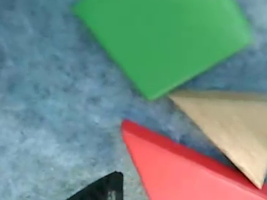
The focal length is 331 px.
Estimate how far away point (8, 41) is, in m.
0.103
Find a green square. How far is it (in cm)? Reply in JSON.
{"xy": [164, 16], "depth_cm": 8.7}
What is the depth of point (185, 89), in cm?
10.6
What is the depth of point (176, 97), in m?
0.099
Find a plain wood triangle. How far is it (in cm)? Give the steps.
Position in the image: (234, 123)
Endpoints: (213, 142), (263, 93)
Size in the image = √((263 - 213)² + (142 - 93)²) = 70 px
Physical size ≈ 2.2 cm
Depth = focal length · physical size / size in the image = 331 · 2.2 / 70 = 10.4 cm
